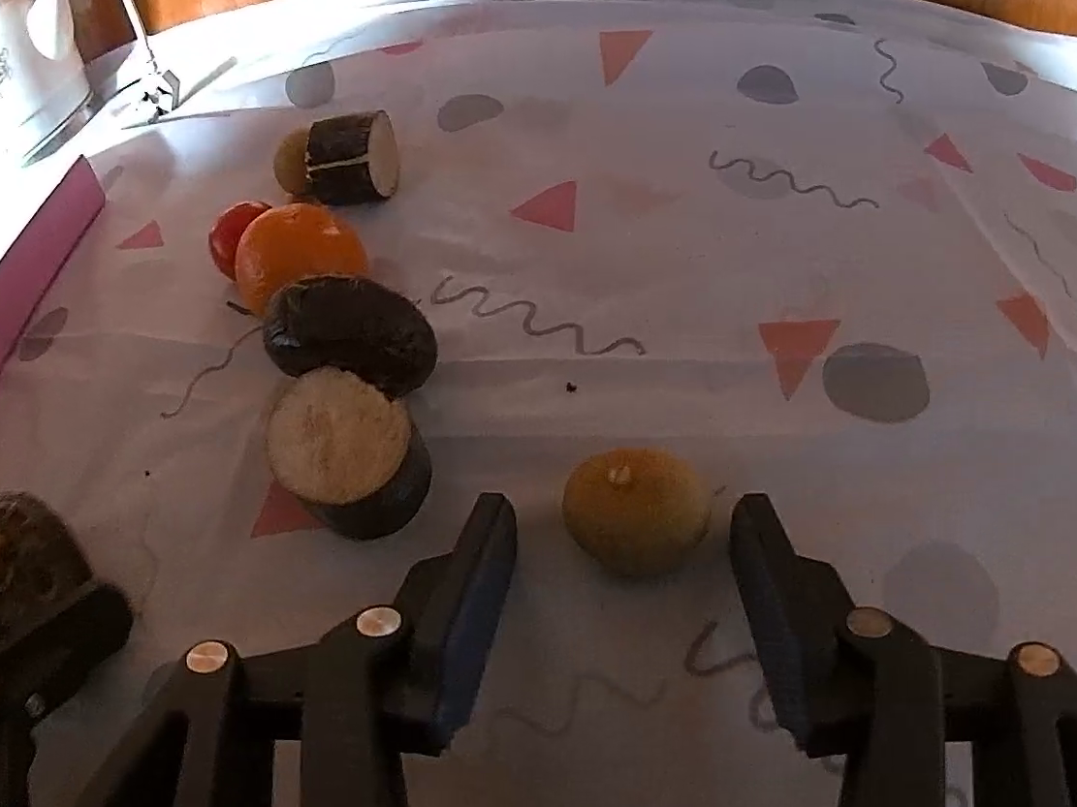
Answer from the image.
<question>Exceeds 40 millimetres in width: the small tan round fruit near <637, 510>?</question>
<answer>No.</answer>
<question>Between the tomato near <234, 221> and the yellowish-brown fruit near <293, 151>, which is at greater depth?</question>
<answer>The yellowish-brown fruit.</answer>
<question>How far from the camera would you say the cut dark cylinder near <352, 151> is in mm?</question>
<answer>Around 188 millimetres.</answer>
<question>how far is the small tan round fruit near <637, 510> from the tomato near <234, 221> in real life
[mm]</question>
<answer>Around 166 millimetres.</answer>
